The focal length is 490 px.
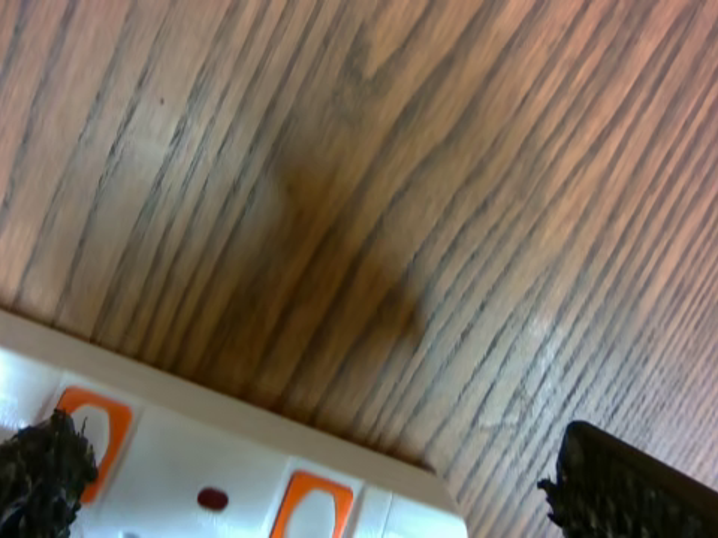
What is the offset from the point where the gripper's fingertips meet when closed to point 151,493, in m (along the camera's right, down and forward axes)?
(-0.038, 0.015, 0.008)

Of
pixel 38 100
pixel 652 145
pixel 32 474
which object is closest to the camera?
pixel 32 474

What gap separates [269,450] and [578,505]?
0.207 ft

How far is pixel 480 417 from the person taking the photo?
138mm

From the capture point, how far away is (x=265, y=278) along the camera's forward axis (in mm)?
123

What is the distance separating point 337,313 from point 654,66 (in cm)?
10.2

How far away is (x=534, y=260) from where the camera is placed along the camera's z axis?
132 mm

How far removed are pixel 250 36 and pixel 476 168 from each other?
2.52 inches

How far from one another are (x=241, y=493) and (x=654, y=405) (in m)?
0.12

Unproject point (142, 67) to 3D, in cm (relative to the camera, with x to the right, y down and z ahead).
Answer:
(-5.1, -4.7, 11.0)

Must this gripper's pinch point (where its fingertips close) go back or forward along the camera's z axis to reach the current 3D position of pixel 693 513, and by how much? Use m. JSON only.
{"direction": "back", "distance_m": 0.029}

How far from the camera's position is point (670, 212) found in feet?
0.44

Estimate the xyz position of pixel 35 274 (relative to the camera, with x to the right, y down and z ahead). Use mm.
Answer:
(-81, 1, 115)

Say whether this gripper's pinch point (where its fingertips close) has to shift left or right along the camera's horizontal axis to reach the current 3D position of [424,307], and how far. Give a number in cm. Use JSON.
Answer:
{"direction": "right", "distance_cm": 2.4}

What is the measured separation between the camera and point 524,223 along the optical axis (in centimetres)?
13.0

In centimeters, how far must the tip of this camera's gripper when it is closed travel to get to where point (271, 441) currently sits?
2.4

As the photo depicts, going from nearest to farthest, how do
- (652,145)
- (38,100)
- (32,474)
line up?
(32,474), (38,100), (652,145)

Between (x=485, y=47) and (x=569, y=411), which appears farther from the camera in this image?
(x=569, y=411)

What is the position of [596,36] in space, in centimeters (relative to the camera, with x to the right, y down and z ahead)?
(5.9, -5.8, 12.4)

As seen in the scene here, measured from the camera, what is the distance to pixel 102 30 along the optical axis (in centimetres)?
10.7

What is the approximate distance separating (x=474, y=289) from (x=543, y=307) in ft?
0.07

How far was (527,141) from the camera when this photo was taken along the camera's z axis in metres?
0.13

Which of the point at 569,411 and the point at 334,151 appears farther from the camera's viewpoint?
the point at 569,411

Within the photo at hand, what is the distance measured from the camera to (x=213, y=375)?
0.12m

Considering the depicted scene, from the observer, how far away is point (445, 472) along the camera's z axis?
0.458 feet

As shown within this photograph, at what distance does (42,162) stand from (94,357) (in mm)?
49

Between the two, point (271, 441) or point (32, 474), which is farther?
point (271, 441)
